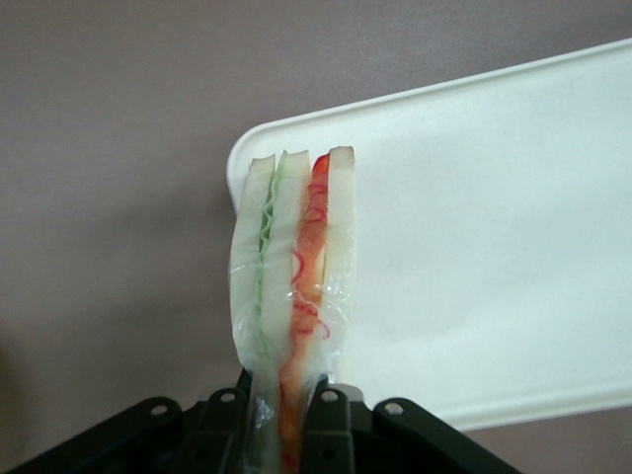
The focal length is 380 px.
Work out how far the point at column 187, row 376 is from the sandwich at column 292, row 286.
=> I'd say 23.5 cm.
which one closer to camera, the sandwich at column 292, row 286 or the tray at column 493, row 248?
=> Closer: the sandwich
Depth-wise, the point at column 187, row 376 or the point at column 308, row 367: which comes first?
=> The point at column 308, row 367, by the look of it.
What's the depth to the point at column 58, row 411?
=> 33.5 cm.
From where this photo was taken, how far away is the point at column 533, row 24?
=> Looks like 24.3 cm.
Calculate the distance from the point at column 308, row 367 to the tray at column 493, row 248.
=> It comes to 21.1 cm.
At what distance from the camera does the point at column 15, row 173 appear?
=> Close to 27.7 cm.
How far is the point at column 15, row 173 to the point at column 39, row 375?
=> About 17.2 cm apart.
